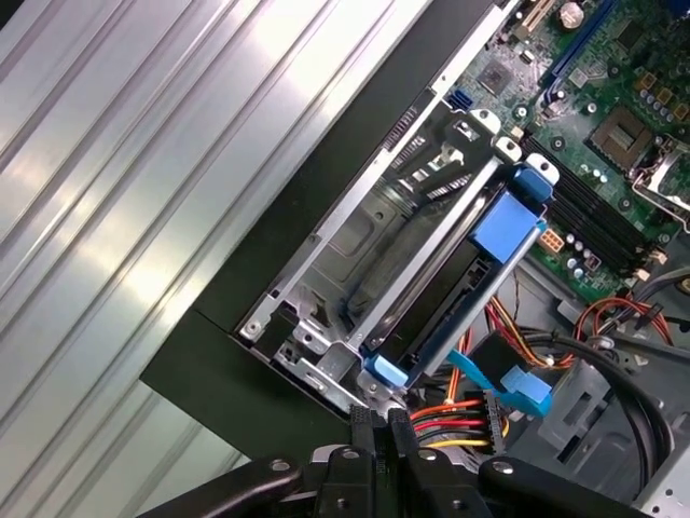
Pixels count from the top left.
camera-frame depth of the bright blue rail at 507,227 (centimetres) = 19
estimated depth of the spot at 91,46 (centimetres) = 32
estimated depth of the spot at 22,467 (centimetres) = 33
